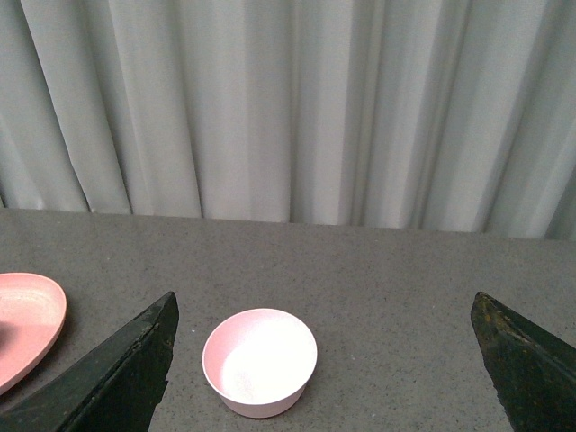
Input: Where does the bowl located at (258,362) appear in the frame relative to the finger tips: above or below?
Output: The bowl located at (258,362) appears below the finger tips in the frame.
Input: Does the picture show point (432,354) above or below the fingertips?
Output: In the picture, point (432,354) is below the fingertips.
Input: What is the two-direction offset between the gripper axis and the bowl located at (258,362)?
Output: It's 0.044m left and 0.288m down.
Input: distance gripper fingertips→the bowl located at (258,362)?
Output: 0.357m away.
